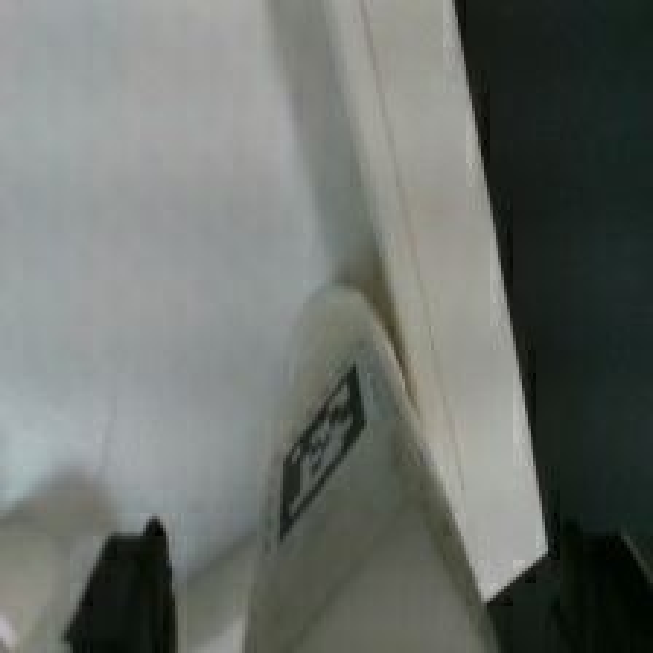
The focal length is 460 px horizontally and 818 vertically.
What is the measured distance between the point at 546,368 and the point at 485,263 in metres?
0.05

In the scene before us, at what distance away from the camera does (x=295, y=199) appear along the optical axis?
0.14 metres

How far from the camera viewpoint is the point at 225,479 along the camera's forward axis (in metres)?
0.15

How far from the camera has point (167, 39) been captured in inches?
5.28

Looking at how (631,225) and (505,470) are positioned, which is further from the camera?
(631,225)

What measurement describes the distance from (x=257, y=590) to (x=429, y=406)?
0.206 feet

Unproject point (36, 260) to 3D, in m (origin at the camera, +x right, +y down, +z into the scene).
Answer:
(-0.090, -0.010, 0.141)

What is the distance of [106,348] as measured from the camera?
0.14 m

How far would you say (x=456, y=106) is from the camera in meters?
0.12

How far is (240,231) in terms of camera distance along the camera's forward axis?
143 millimetres

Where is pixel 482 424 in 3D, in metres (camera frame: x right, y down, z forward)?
(0.042, 0.016, 0.129)

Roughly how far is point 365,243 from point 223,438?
0.194ft

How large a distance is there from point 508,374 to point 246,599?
0.08m

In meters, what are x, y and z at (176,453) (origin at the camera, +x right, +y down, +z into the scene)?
(-0.051, 0.024, 0.152)

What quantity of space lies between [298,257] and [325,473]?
67 mm

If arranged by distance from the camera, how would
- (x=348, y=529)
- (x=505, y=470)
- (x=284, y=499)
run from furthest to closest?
(x=505, y=470), (x=284, y=499), (x=348, y=529)

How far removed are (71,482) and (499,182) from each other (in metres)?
0.15

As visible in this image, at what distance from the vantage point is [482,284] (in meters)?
0.12

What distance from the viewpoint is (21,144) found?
136 millimetres

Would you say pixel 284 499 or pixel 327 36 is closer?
pixel 284 499

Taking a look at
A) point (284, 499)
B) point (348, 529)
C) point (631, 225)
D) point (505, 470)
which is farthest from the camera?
point (631, 225)

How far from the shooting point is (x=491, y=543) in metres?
0.14

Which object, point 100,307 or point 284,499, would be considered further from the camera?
point 100,307
